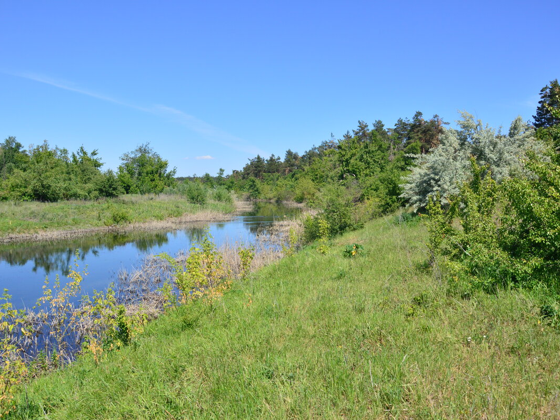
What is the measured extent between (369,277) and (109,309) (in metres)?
5.22

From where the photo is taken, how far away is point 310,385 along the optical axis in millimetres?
3439

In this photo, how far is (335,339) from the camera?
14.6ft

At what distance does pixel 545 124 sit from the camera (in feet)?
109

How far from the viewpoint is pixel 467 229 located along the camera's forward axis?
6.17 metres

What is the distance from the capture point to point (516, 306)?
4344 mm

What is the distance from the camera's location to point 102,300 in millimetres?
6289

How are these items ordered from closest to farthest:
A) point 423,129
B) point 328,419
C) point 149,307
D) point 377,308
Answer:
point 328,419
point 377,308
point 149,307
point 423,129

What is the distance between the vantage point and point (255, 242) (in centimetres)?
1851

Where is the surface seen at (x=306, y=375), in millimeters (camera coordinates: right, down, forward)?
(267, 1716, 3598)

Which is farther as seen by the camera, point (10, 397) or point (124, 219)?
point (124, 219)

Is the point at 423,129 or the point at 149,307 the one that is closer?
the point at 149,307

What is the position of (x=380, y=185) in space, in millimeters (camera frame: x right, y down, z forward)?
(6399, -1557, 22223)

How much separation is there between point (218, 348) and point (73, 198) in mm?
36235

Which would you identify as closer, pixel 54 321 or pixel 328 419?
pixel 328 419

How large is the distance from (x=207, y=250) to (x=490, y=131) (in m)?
12.5

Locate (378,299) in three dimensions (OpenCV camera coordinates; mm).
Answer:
(1583, 1454, 5645)

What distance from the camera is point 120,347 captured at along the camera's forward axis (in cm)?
583

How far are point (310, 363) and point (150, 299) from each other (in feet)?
26.2

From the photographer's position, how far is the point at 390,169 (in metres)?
24.8

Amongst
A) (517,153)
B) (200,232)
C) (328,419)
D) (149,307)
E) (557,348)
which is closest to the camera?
(328,419)

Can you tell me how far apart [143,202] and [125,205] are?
8.55ft

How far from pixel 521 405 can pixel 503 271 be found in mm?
2942
